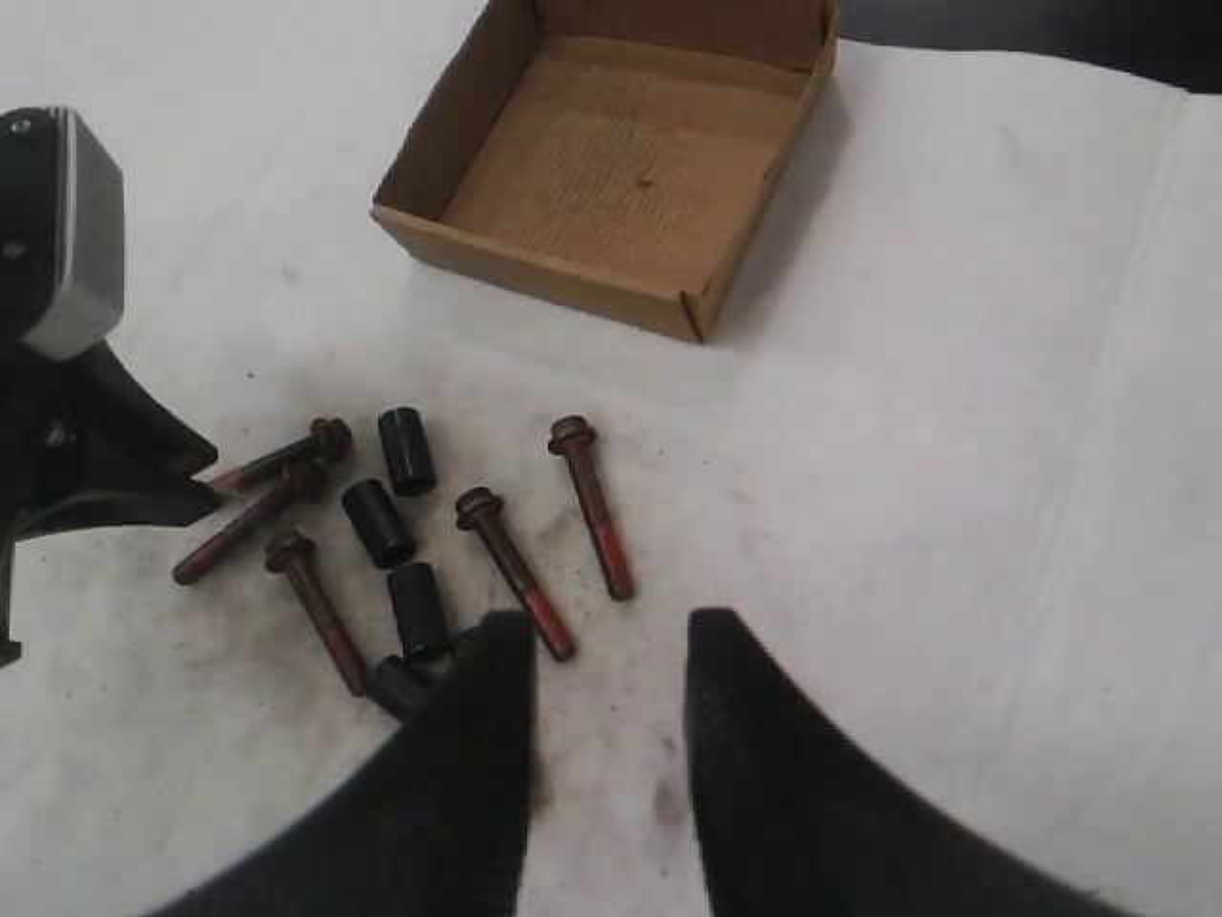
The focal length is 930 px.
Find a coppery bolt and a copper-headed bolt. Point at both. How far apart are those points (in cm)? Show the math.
Coppery bolt: at (478, 507), depth ~ 36.4 cm
Copper-headed bolt: at (302, 482), depth ~ 39.2 cm
Difference across the image ~ 7.7 cm
Depth difference = 39.2 - 36.4 = 2.8 cm
Straight-line distance = sqrt(difference across the image**2 + depth difference**2) = sqrt(7.7**2 + 2.8**2) = 8.2 cm
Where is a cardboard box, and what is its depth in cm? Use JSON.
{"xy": [596, 151], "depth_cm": 43.9}
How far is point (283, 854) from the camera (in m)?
0.067
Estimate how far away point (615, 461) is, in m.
0.374
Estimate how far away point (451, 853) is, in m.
0.067
